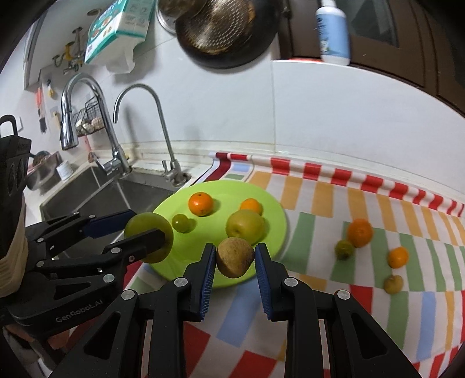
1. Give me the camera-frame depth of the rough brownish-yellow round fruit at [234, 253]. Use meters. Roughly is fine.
Roughly 0.11 meters.
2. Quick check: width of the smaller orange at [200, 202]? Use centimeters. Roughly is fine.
Roughly 4 centimeters.
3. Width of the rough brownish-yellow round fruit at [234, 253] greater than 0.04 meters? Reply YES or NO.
NO.
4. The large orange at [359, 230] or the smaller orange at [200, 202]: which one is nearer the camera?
The large orange.
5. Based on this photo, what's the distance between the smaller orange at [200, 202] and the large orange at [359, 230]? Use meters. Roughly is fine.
Roughly 0.24 meters.
